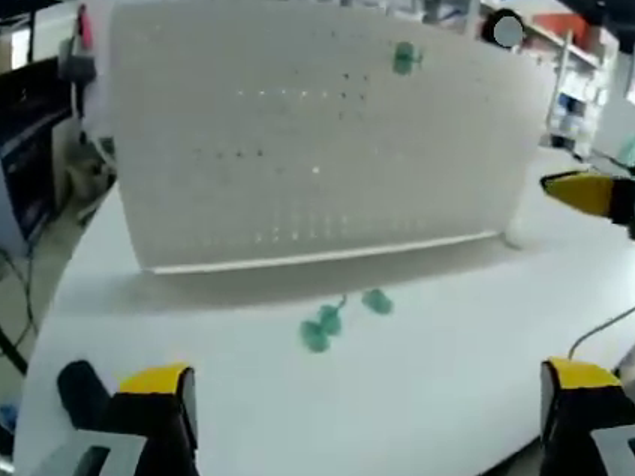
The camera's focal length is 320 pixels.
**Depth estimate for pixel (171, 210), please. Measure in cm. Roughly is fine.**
40

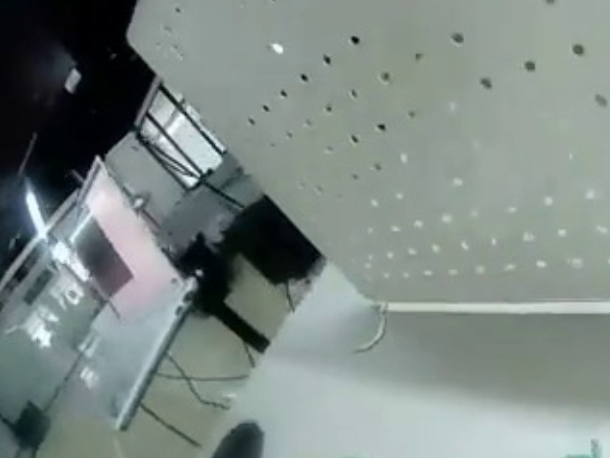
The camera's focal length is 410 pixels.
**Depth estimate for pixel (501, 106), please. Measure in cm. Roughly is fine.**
18

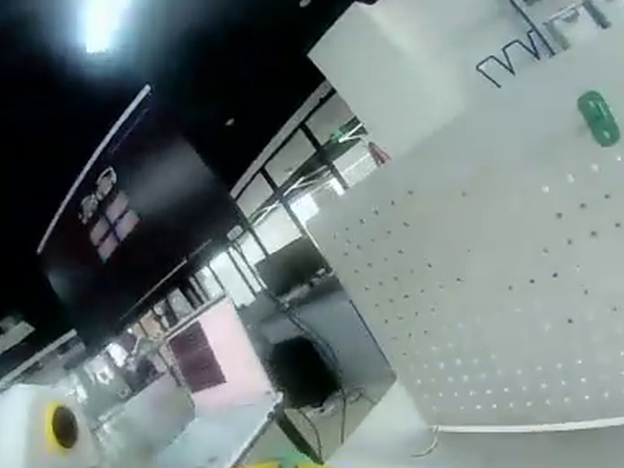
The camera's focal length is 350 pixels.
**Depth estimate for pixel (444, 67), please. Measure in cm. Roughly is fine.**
238

